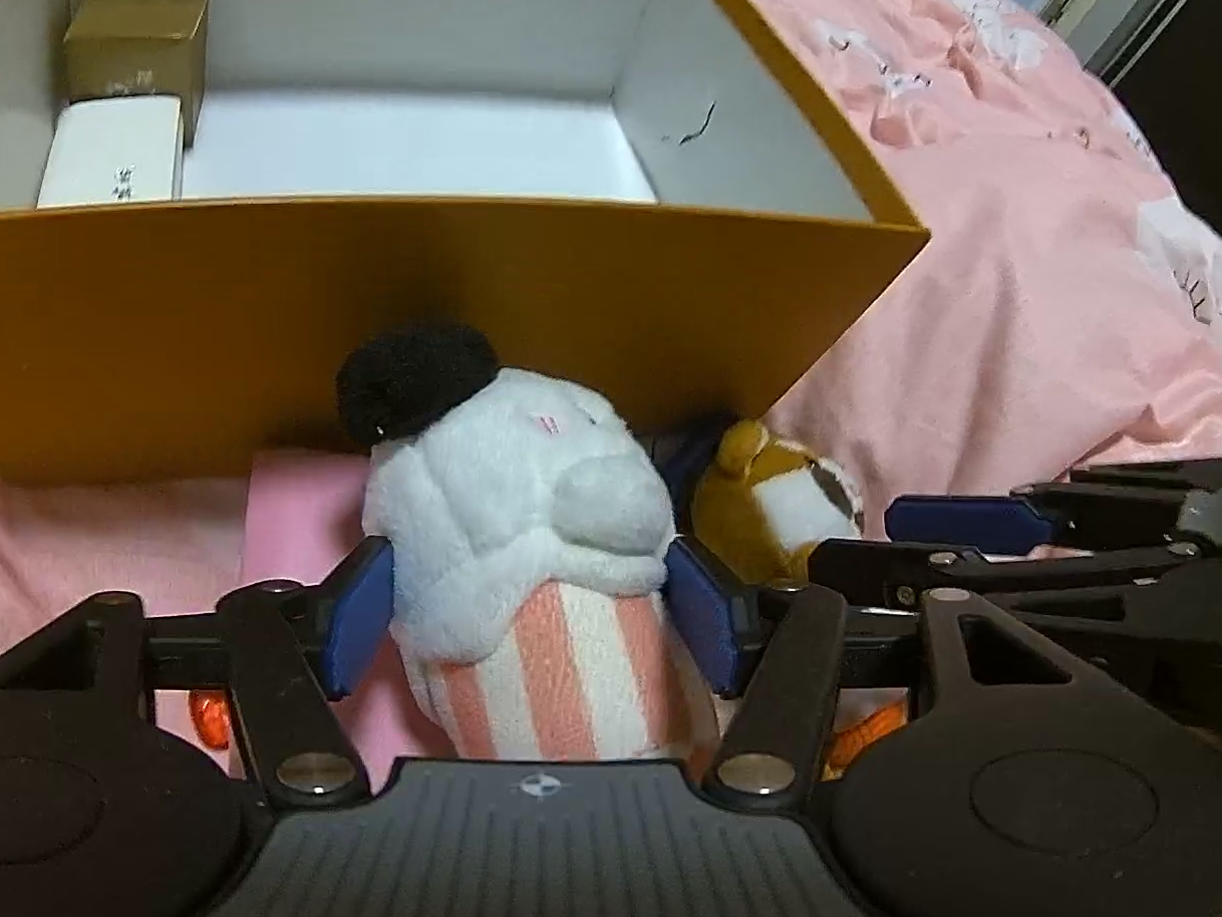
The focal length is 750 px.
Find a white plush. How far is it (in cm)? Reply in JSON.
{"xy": [527, 487], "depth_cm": 14.1}
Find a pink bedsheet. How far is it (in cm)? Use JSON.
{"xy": [1067, 319], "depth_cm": 27.3}
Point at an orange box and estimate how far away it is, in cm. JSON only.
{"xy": [527, 120], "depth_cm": 37.7}
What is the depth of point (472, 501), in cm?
14.1
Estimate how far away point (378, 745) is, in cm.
15.9
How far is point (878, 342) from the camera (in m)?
0.303
